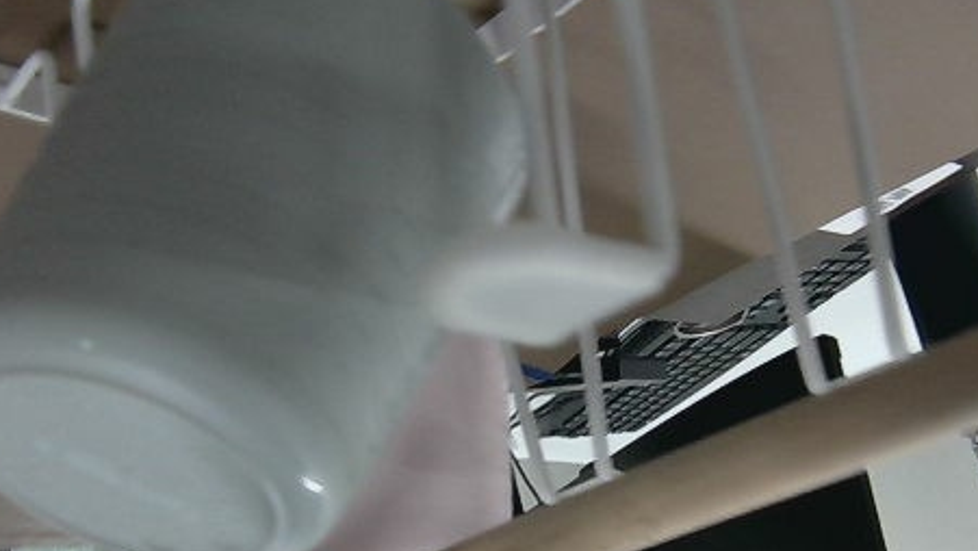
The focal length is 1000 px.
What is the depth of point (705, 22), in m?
0.325
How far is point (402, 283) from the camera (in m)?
0.143
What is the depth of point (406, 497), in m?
0.246
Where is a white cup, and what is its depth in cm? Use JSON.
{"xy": [187, 341], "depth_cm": 12.1}
